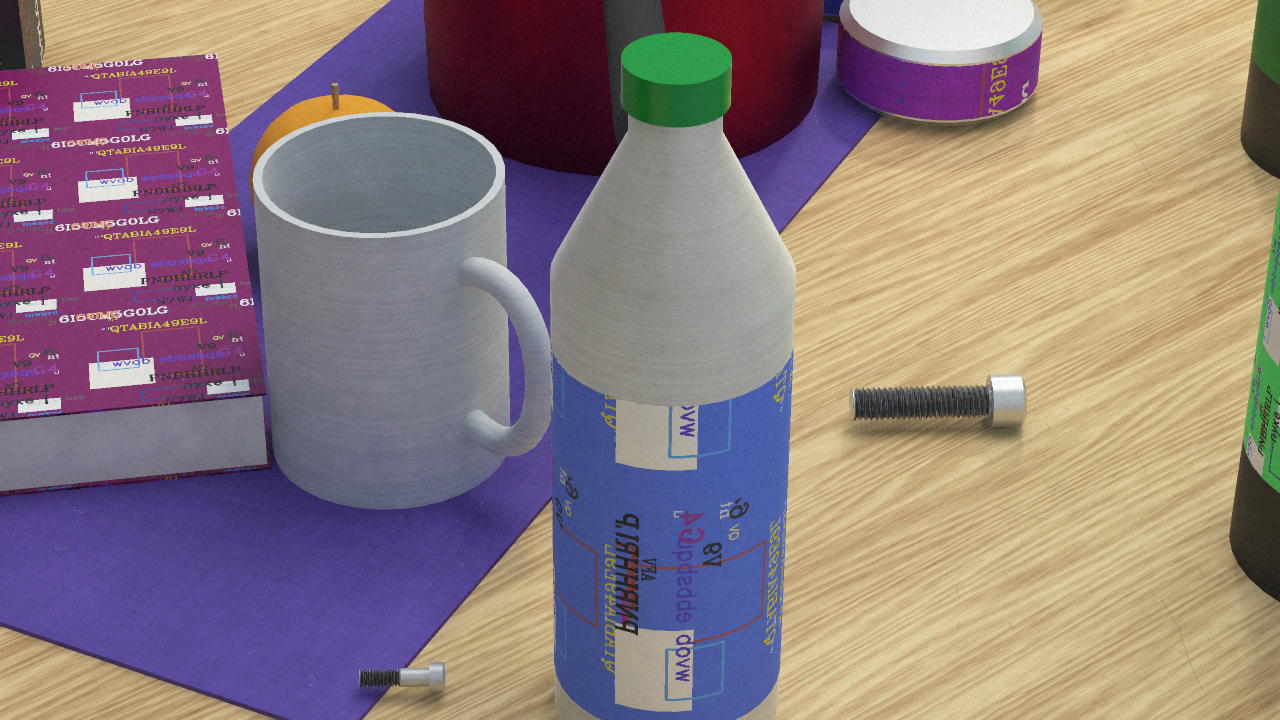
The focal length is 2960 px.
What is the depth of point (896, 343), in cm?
108.9
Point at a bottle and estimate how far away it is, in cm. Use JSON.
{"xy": [670, 413], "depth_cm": 81.9}
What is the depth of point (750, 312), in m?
0.812
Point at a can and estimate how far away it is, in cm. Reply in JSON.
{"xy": [939, 57], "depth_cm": 120.3}
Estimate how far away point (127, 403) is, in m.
0.994
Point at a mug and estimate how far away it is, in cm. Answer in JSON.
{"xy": [392, 311], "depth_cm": 95.5}
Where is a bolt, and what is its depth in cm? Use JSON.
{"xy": [946, 402], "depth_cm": 103.6}
